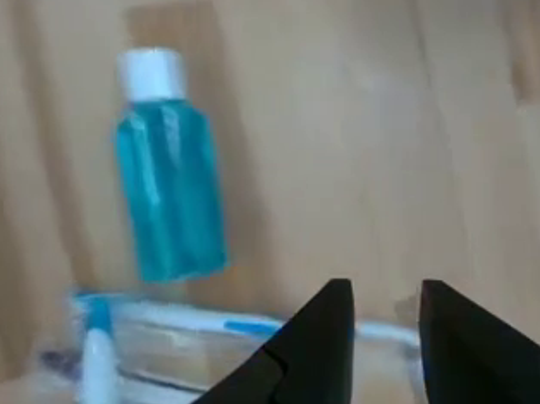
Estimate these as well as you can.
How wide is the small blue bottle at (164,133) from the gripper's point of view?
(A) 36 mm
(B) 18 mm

A

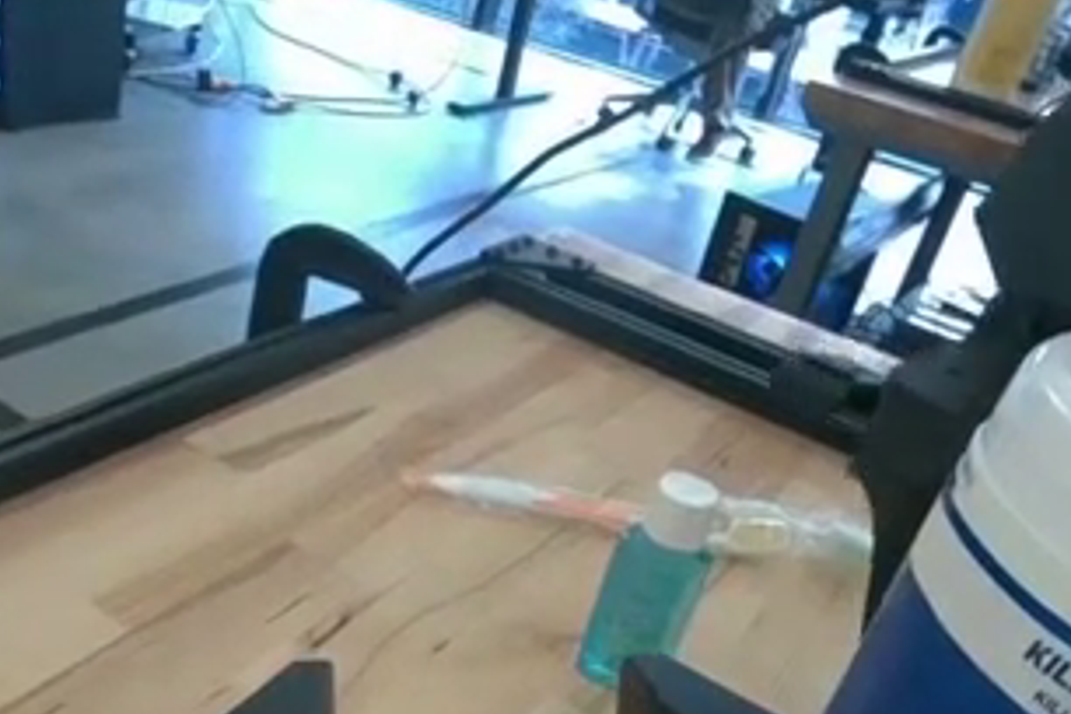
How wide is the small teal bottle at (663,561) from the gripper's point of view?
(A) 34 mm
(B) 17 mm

A

